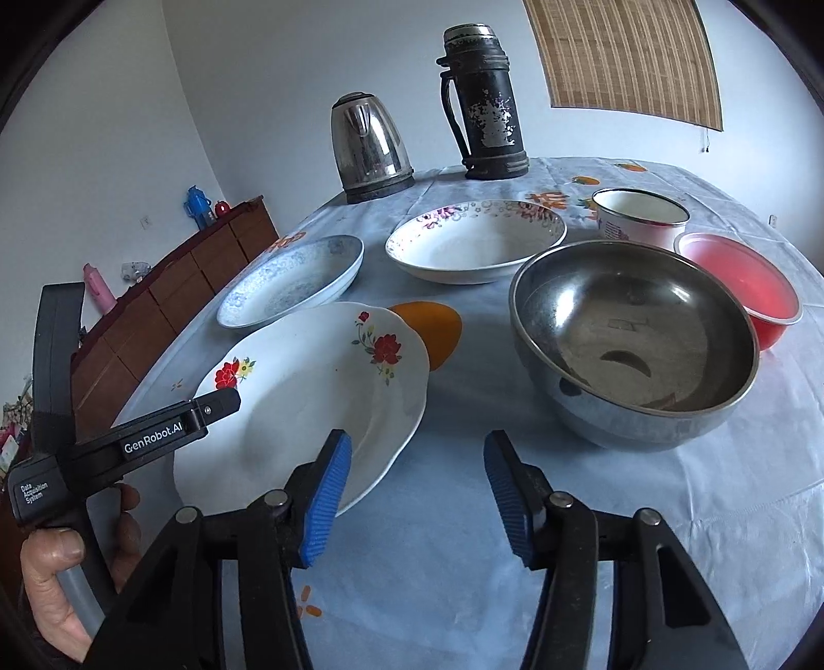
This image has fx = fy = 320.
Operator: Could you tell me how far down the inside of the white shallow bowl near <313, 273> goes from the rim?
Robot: ~2.7 centimeters
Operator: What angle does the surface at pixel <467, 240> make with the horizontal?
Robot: ~7 degrees
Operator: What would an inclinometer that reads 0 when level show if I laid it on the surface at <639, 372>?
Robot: ~19 degrees
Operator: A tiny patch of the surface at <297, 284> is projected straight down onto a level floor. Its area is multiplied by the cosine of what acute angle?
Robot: ~3 degrees
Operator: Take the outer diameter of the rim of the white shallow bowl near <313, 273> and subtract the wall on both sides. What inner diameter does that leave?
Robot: ~17.1 centimeters
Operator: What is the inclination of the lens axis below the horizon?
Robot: ~37 degrees
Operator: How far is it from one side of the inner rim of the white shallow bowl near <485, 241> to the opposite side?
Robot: ~17.0 centimeters
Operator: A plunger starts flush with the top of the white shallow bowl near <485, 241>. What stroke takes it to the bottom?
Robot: ~3.0 centimeters
